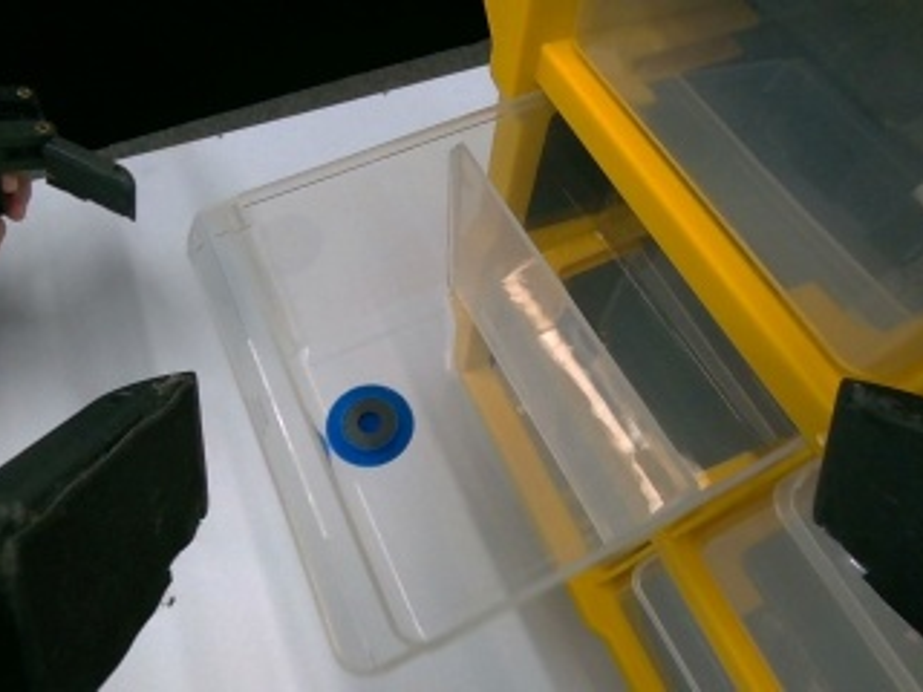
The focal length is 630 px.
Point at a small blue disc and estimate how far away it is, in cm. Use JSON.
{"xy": [367, 425], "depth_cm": 20.6}
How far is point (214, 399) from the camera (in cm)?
34.4
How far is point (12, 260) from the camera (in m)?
0.377
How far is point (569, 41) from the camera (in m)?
0.169
